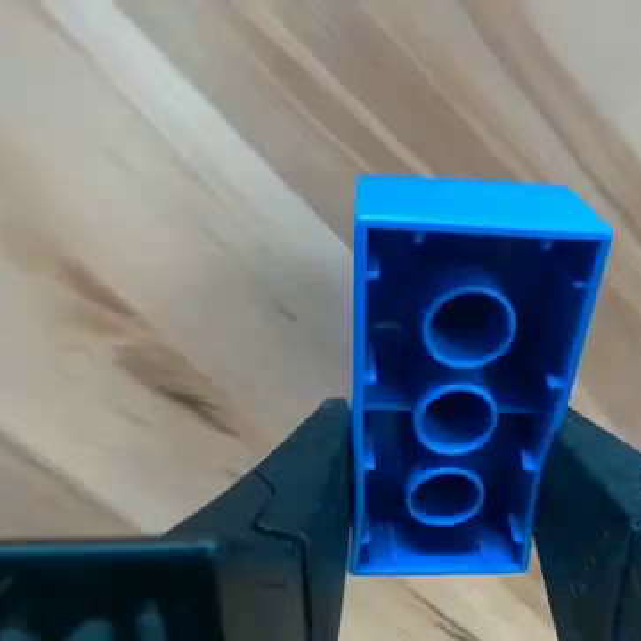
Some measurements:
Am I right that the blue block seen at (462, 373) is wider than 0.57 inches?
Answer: yes
